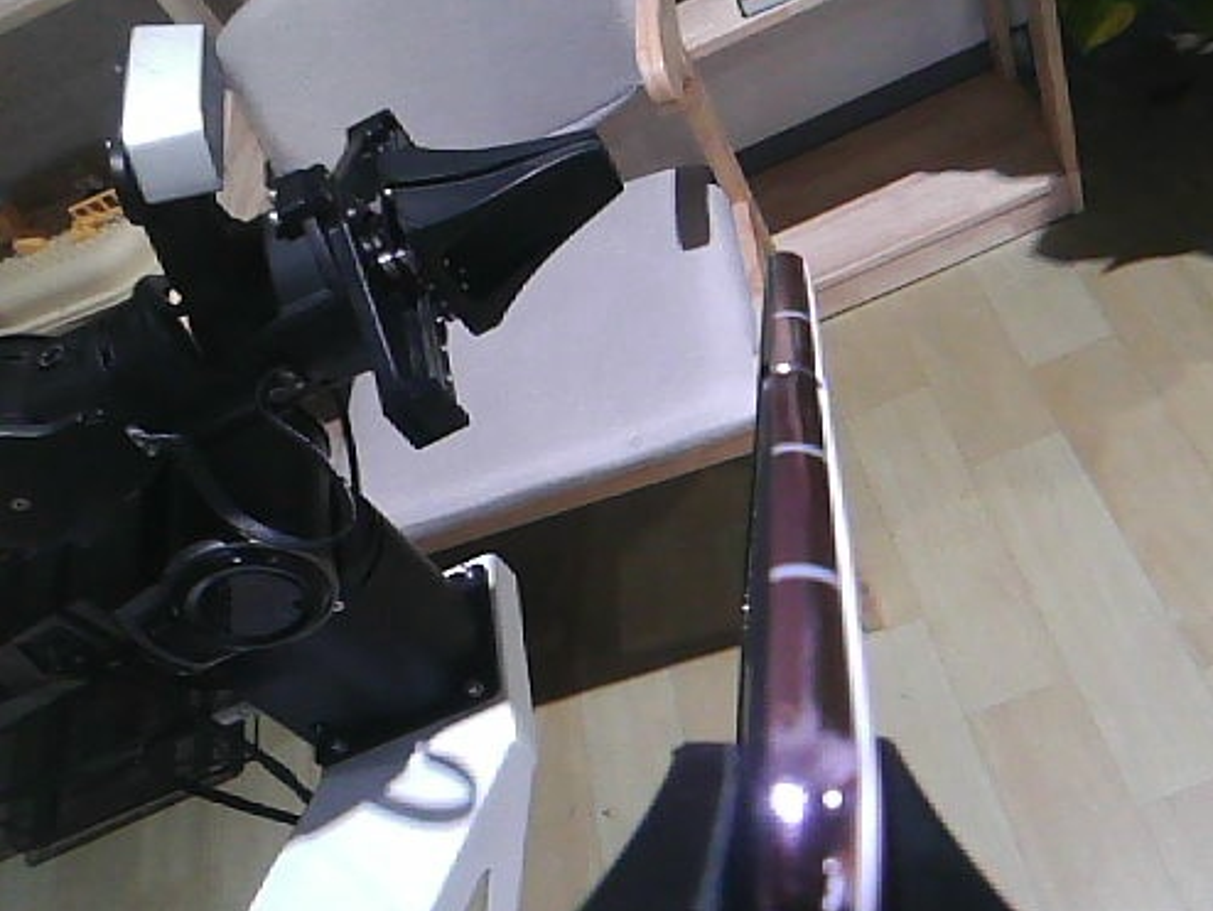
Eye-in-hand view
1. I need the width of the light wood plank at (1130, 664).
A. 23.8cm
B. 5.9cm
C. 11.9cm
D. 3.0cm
C
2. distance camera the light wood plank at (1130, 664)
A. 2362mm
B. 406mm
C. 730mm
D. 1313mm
D
